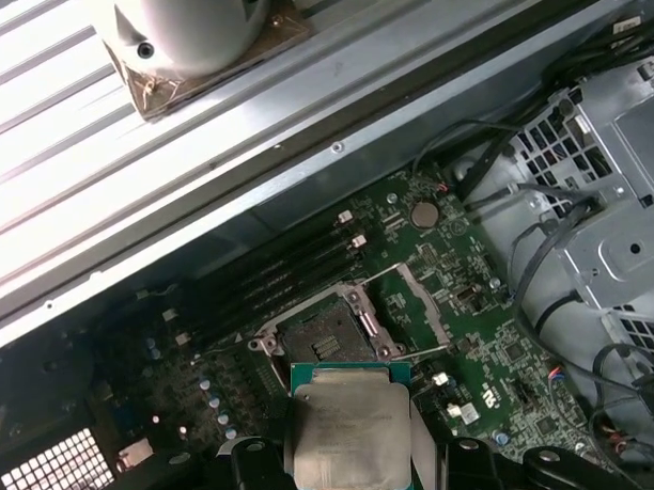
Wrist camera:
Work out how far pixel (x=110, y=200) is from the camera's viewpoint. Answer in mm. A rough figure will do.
358 millimetres from the camera.
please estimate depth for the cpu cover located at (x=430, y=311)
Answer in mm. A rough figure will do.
319 millimetres from the camera.
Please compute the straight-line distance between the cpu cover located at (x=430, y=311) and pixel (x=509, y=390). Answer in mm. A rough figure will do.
Just about 83 millimetres.
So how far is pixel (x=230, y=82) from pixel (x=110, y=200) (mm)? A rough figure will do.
Around 142 millimetres, point to point.
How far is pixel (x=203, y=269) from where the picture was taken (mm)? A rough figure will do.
Looks like 320 millimetres.
